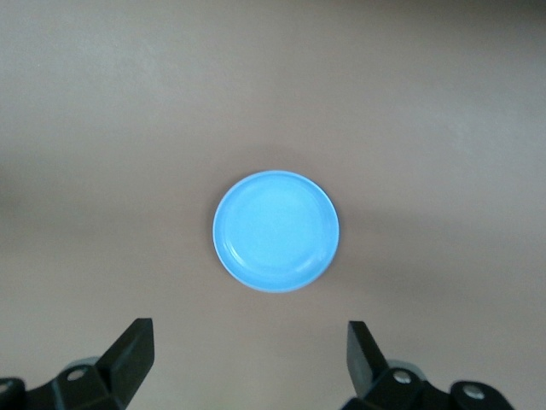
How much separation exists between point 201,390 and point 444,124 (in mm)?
621

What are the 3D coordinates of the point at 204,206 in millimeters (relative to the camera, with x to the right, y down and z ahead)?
(-114, 0, 531)

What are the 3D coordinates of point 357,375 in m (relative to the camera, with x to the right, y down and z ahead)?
(0.032, 0.067, 0.129)

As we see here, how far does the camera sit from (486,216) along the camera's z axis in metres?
0.536

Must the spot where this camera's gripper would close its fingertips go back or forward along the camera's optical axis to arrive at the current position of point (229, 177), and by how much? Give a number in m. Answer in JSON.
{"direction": "forward", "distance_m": 0.358}

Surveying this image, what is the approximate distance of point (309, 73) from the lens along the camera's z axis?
488mm

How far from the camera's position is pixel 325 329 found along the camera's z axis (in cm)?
57.9

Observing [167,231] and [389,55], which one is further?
[167,231]

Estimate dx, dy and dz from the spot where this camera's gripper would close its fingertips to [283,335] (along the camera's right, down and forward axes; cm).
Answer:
(2.6, 16.8, 41.8)

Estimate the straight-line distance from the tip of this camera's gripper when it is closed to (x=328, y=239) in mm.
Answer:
377

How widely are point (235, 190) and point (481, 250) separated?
0.422m

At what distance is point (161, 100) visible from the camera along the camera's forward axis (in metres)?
0.497

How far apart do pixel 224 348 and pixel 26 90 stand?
0.525 meters

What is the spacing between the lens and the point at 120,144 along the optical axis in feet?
1.675

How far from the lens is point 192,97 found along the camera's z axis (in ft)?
1.627

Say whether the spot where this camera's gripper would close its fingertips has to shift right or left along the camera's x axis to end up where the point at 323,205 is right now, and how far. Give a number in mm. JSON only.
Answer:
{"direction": "right", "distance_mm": 87}

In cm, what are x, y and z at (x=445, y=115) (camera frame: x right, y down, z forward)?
(26.1, -13.9, 50.2)

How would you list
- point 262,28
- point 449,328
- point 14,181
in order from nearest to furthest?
point 262,28, point 14,181, point 449,328

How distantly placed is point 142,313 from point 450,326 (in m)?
0.544

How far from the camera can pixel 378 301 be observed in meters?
0.568

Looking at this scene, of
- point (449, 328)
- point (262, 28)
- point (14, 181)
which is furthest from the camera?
point (449, 328)

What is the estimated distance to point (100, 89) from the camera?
493 mm

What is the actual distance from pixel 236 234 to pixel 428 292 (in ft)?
1.127

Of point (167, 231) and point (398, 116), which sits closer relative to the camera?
point (398, 116)

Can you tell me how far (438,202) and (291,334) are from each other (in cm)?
33.4

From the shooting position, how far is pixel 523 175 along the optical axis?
1.713 feet

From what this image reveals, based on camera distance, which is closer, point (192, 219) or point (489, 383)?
point (192, 219)
